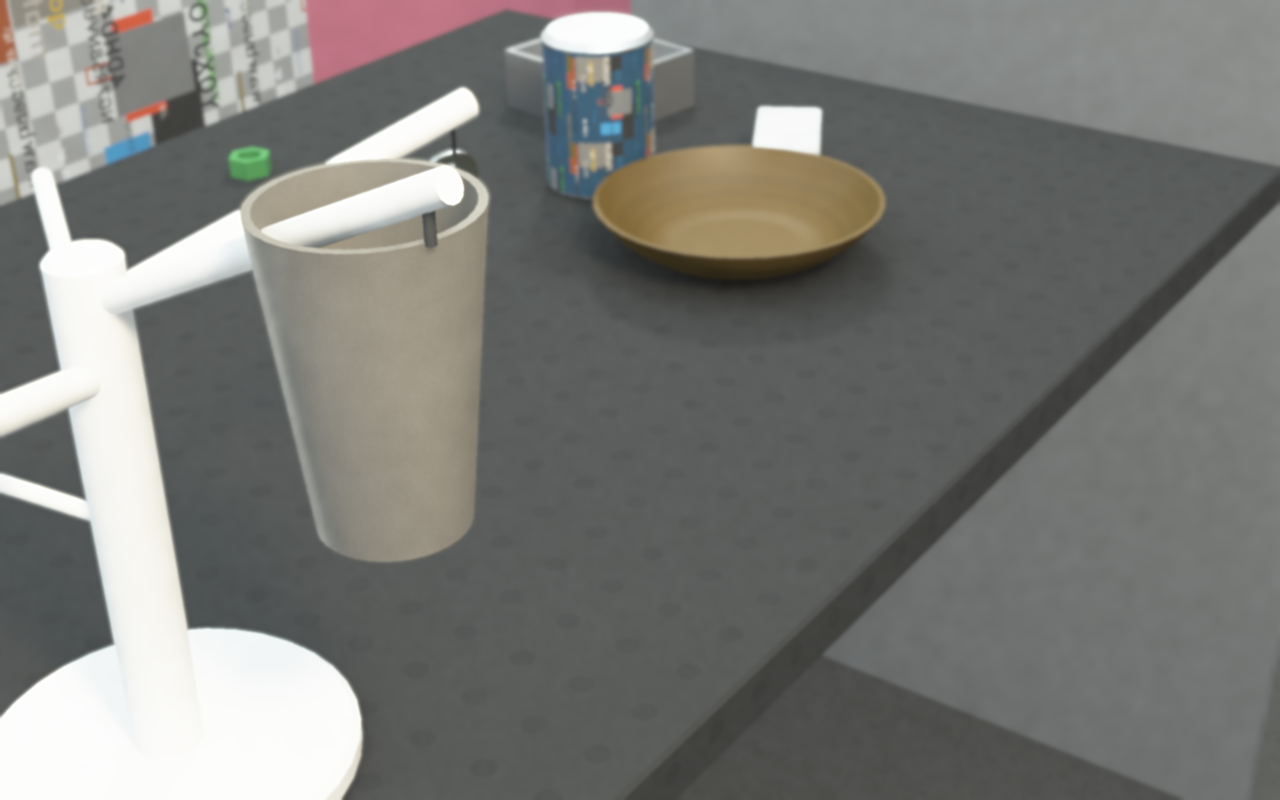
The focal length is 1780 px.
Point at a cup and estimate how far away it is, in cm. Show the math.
Pixel: (377, 358)
Edges: (352, 160), (447, 546)
Span in the image = √((447 - 352)² + (546 - 160)²) = 398 px
Physical span ≈ 12.7 cm
Distance from the camera = focal length × physical span / span in the image = 1780 × 12.7 / 398 = 56.8 cm
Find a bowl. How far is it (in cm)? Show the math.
Pixel: (739, 209)
Edges: (596, 212), (882, 212)
Span in the image = 882 - 596 = 286 px
Physical span ≈ 17.8 cm
Distance from the camera = focal length × physical span / span in the image = 1780 × 17.8 / 286 = 110.8 cm
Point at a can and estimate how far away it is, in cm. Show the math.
Pixel: (596, 99)
Edges: (545, 109), (653, 105)
Span in the image = √((653 - 545)² + (109 - 105)²) = 108 px
Physical span ≈ 7.2 cm
Distance from the camera = focal length × physical span / span in the image = 1780 × 7.2 / 108 = 118.7 cm
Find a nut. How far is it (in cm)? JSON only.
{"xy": [250, 163], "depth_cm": 124.4}
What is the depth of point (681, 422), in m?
0.940
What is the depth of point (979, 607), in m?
1.828
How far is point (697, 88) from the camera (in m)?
1.404
